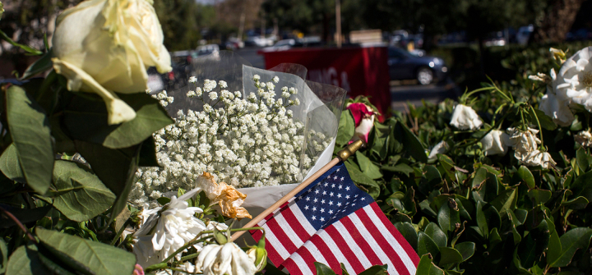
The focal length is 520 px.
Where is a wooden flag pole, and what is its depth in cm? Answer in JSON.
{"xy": [301, 186], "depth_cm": 51.5}
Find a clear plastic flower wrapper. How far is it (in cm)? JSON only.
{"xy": [242, 130], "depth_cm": 53.9}
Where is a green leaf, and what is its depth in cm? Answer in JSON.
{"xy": [30, 138], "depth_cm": 34.8}
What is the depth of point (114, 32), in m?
0.34
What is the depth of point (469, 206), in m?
0.63
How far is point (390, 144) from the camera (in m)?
0.72
